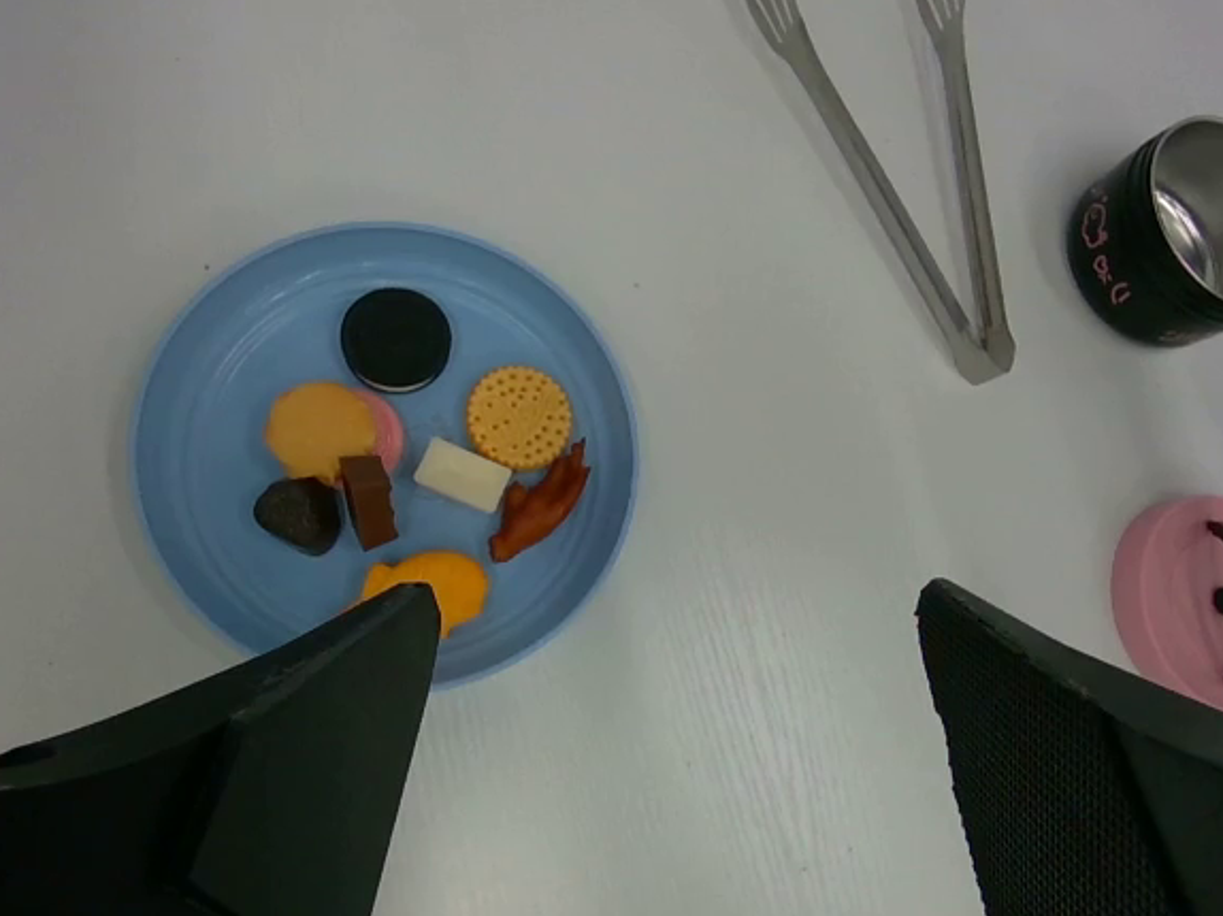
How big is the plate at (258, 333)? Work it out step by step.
Actual size: about 19.9 cm
Edges: (139, 404), (634, 490)
Size in the image = sqrt((634 - 139)^2 + (490 - 404)^2) = 502 px
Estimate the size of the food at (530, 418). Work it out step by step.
Actual size: about 4.6 cm
Edges: (467, 418), (572, 418)
Size in the image = 572 - 467 = 105 px
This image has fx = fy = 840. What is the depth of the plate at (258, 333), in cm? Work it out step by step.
Distance from the camera = focal length * actual size / size in the image = 840 * 19.9 / 502 = 33.3 cm
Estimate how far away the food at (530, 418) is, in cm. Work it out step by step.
Distance from the camera = focal length * actual size / size in the image = 840 * 4.6 / 105 = 36.8 cm
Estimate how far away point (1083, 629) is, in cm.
45.0
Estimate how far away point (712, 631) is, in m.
0.389
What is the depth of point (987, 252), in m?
0.479
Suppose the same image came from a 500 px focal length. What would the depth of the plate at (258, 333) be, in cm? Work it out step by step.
Distance from the camera = focal length * actual size / size in the image = 500 * 19.9 / 502 = 19.8 cm
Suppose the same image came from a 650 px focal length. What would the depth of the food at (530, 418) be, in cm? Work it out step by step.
Distance from the camera = focal length * actual size / size in the image = 650 * 4.6 / 105 = 28.5 cm
